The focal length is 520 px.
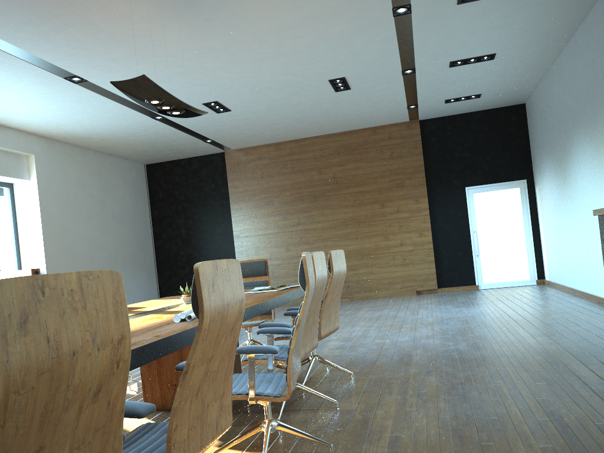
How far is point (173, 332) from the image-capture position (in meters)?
2.55

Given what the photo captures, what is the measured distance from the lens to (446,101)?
9.87m

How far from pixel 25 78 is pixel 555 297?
8.31 m

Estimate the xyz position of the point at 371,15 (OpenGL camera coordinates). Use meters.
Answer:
(0.79, 2.65, -5.90)

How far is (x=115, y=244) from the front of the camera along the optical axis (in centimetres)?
1118

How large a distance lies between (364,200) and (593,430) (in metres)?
8.81

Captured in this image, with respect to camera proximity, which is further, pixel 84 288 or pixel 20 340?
pixel 84 288

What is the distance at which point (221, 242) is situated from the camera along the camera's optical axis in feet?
40.2

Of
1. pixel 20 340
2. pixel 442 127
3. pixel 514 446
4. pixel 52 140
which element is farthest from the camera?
pixel 442 127

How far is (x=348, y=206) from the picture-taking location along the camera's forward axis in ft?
37.6

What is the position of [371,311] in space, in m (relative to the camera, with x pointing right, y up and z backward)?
(1.22, -1.07, -9.14)

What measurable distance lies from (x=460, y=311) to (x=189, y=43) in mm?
5339

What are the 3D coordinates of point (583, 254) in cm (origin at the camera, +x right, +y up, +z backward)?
(421, -6, -784)

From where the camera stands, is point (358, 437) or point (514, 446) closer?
point (514, 446)

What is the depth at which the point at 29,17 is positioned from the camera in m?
5.14

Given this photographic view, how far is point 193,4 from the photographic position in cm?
521

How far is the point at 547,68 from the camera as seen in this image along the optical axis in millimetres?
8504

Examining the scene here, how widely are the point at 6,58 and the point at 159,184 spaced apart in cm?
667

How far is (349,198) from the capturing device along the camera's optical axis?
11443mm

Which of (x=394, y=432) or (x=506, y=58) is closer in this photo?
(x=394, y=432)

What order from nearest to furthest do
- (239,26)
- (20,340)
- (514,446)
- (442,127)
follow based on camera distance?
(20,340) < (514,446) < (239,26) < (442,127)

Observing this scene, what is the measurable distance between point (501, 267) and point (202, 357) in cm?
1006

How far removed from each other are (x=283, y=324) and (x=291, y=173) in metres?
8.60
